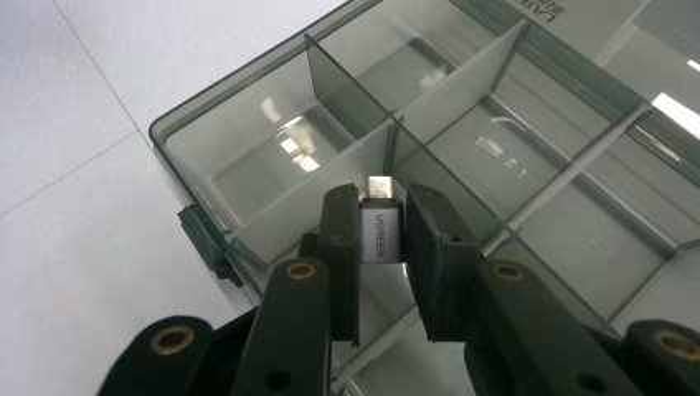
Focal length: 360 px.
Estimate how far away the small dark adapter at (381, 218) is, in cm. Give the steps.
Real span ≈ 2.3 cm
Opposite edges: (381, 177), (381, 263)
Span in pixels = 263 - 177 = 86 px
Depth = focal length * real span / span in pixels = 360 * 2.3 / 86 = 9.6 cm
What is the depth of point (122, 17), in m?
0.191
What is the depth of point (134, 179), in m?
0.156
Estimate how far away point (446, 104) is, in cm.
13.6
